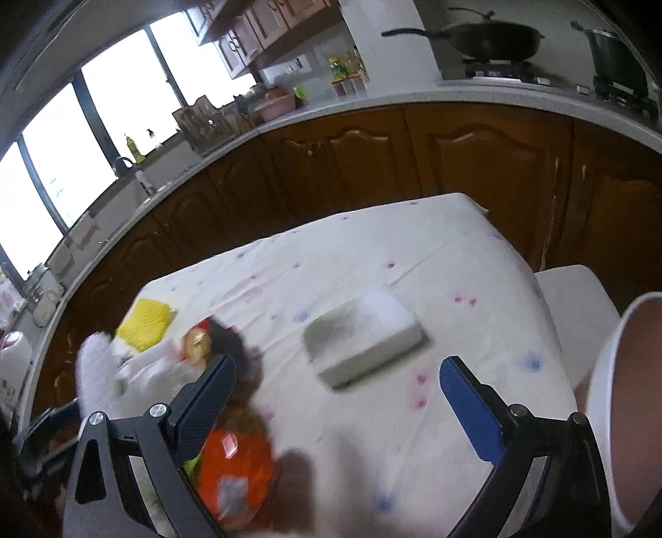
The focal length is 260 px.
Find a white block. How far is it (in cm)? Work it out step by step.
Pixel: (364, 335)
Opposite edges: (311, 363), (407, 307)
Apparent span = √((407 − 311)² + (363 − 307)²) = 111 px
Physical span ≈ 7.7 cm
Depth = focal length × physical span / apparent span = 260 × 7.7 / 111 = 18.0 cm
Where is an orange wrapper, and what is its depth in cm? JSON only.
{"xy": [236, 455], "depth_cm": 11.2}
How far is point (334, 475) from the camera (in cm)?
13.0
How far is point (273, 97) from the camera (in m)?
1.36
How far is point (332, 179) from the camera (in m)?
0.99
